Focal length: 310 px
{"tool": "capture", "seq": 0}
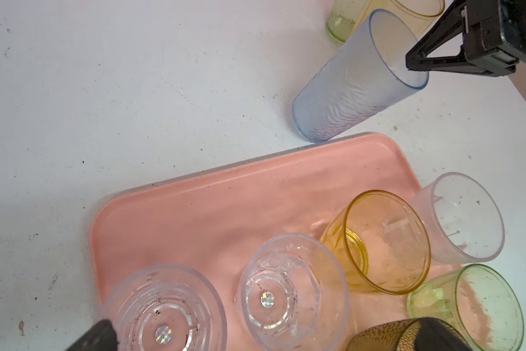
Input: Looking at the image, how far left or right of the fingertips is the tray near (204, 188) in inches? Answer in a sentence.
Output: The left/right displacement of the tray near (204, 188) relative to the tool tip is 2.6 inches left.
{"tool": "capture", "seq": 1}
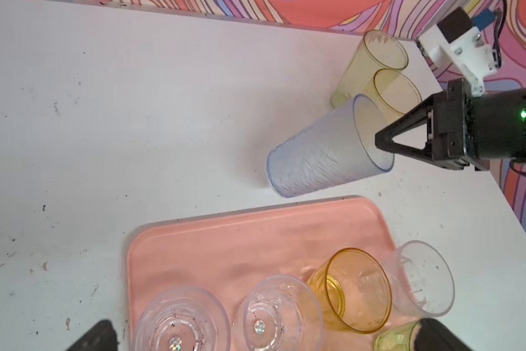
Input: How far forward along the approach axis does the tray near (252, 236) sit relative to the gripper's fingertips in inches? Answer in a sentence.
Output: For the fingertips to be even with the tray near (252, 236), the arm must advance 10.7 inches.
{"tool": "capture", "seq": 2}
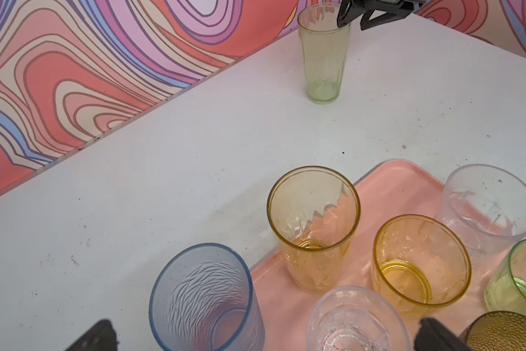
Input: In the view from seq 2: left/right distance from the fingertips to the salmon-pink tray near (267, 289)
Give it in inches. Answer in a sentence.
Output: Lining my fingers up with the salmon-pink tray near (267, 289) takes a sideways move of 0.1 inches right.
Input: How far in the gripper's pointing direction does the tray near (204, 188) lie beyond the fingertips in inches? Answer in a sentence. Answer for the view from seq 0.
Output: Along where the gripper points, the separation between its tips and the tray near (204, 188) is 8.8 inches.
